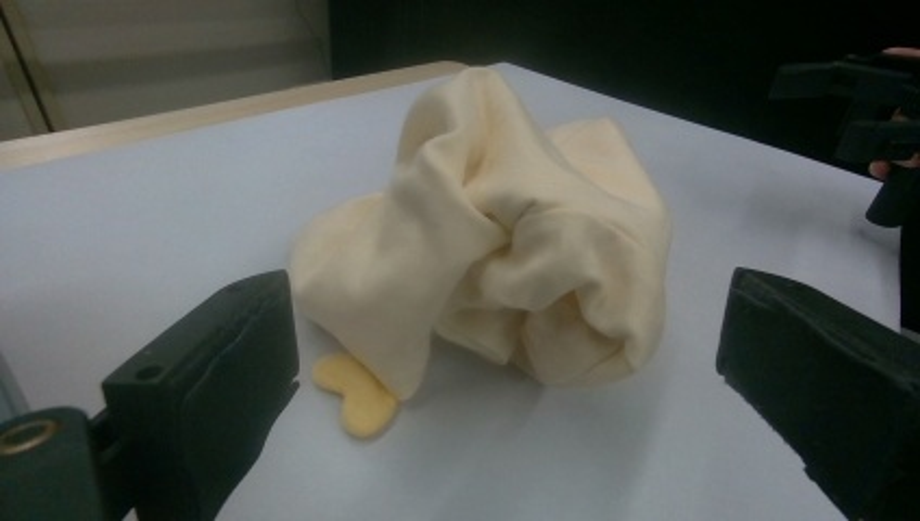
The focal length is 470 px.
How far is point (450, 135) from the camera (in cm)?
17.1
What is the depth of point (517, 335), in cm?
20.1
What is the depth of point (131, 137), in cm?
41.2
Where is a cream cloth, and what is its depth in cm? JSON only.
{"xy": [489, 233], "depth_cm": 16.1}
